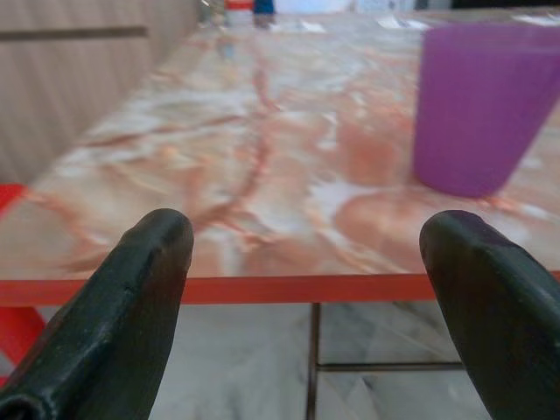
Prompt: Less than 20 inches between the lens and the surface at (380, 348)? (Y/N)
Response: N

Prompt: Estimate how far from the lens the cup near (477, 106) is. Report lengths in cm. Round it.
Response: 17 centimetres.

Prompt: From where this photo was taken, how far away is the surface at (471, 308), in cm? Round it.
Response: Around 8 centimetres.

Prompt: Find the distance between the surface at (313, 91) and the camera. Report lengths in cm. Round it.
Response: Its depth is about 36 centimetres.

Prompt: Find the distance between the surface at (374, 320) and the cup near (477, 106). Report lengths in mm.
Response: Estimated: 902 millimetres.

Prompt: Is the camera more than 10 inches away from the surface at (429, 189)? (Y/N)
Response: N

